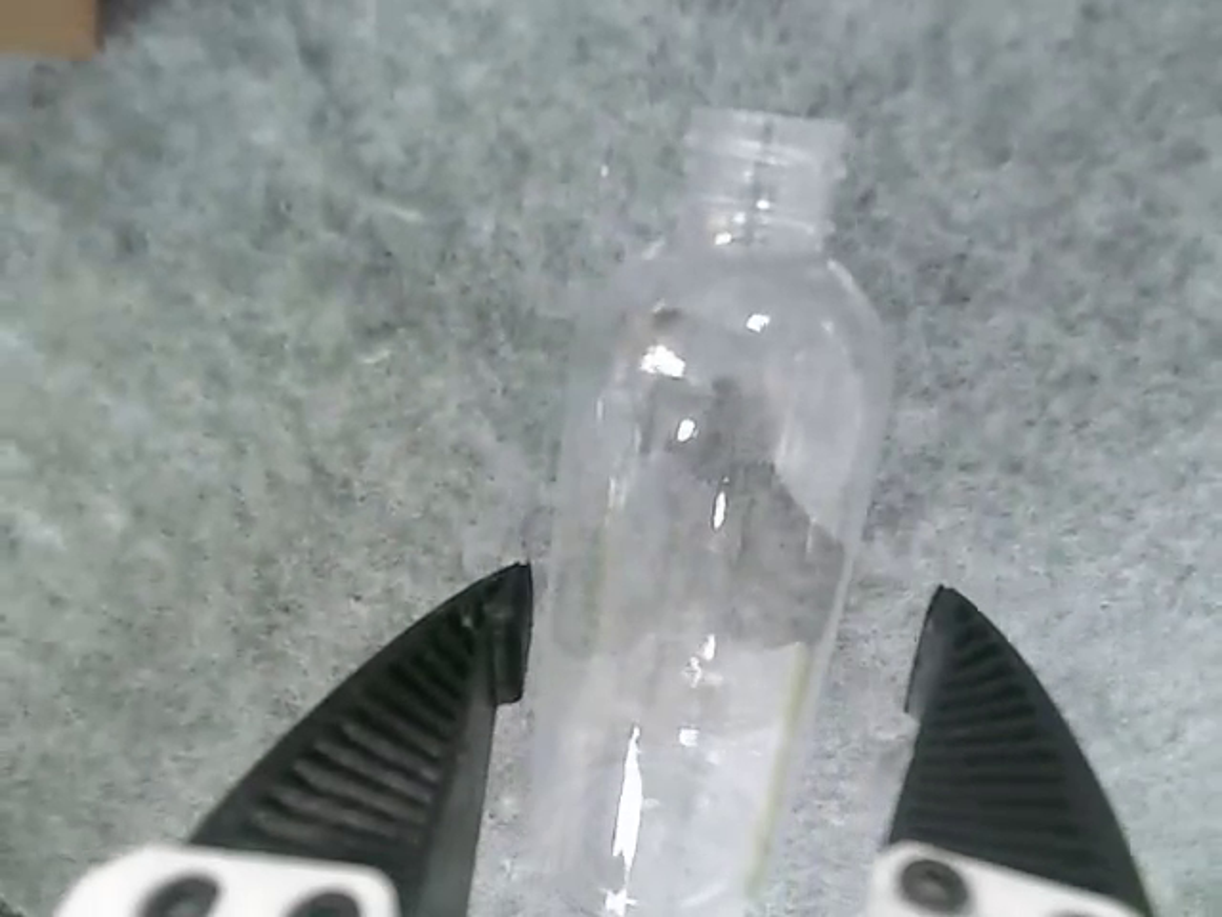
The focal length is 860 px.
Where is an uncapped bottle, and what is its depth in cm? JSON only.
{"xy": [716, 423], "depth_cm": 13.4}
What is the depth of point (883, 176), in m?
0.127
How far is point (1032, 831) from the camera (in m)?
0.082
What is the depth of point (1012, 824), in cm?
8.3
